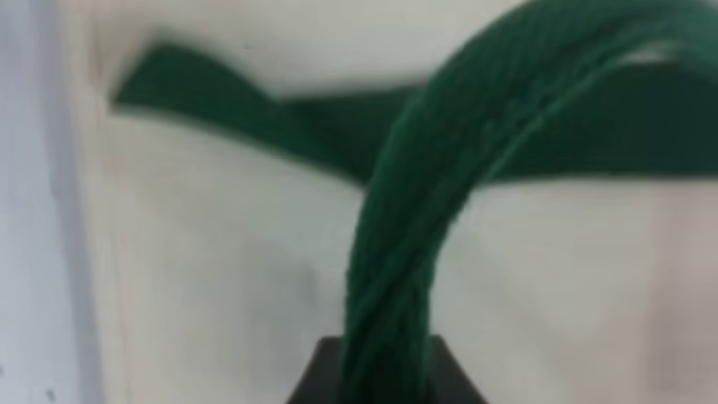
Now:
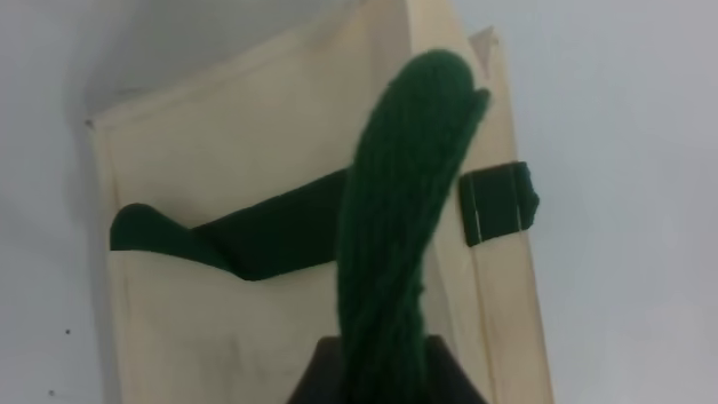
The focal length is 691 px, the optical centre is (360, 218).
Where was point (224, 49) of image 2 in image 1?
out of view
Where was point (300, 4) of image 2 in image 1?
out of view
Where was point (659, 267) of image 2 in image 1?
out of view
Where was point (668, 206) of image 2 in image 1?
out of view
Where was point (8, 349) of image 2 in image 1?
out of view
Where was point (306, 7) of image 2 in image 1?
out of view
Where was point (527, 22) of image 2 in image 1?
out of view
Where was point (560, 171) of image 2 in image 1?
out of view
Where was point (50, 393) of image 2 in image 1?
out of view
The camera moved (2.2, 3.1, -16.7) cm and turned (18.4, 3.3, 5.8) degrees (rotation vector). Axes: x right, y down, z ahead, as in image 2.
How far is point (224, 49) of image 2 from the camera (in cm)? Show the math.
Same point in image 1: out of view, so can't triangulate
Depth ≈ 45.2 cm
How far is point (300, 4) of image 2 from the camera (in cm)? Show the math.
Same point in image 1: out of view, so can't triangulate
Depth ≈ 46.3 cm
